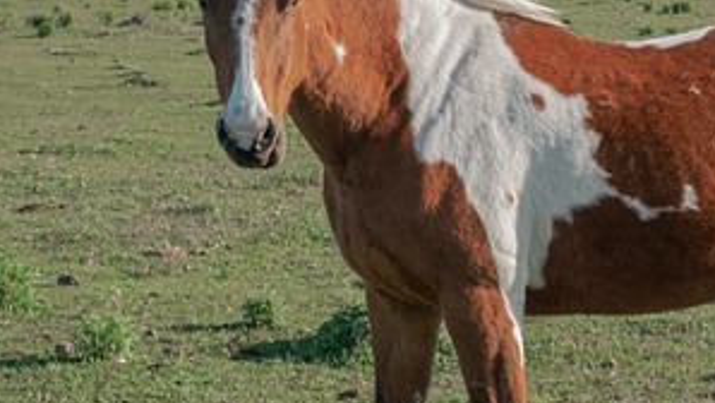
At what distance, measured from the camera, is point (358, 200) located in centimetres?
569

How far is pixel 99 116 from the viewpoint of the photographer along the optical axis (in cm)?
1905

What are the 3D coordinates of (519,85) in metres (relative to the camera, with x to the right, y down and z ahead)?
(0.54, -0.39, 5.86)

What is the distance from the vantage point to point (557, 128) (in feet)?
19.0

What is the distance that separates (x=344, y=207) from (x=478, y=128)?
511 millimetres

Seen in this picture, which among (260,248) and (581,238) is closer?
(581,238)

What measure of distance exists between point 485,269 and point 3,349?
4961 millimetres

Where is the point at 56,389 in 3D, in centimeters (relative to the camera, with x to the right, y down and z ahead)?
(-155, 97, 904)

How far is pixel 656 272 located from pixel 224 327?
4797 mm

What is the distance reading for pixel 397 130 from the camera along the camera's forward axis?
5.70 meters

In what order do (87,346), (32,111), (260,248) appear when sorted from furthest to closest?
(32,111)
(260,248)
(87,346)

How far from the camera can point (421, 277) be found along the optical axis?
5635mm

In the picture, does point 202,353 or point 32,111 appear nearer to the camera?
point 202,353

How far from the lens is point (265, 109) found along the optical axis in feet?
17.1

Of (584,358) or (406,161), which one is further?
(584,358)

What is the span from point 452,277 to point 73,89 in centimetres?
1597

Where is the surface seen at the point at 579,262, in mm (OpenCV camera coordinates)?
(738, 203, 5820)

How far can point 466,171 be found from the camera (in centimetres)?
566

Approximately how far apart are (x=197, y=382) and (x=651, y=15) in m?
18.9

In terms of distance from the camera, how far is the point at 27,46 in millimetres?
25164

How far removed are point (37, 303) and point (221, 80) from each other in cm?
564

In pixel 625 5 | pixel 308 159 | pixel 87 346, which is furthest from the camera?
pixel 625 5

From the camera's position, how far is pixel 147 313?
35.1 ft
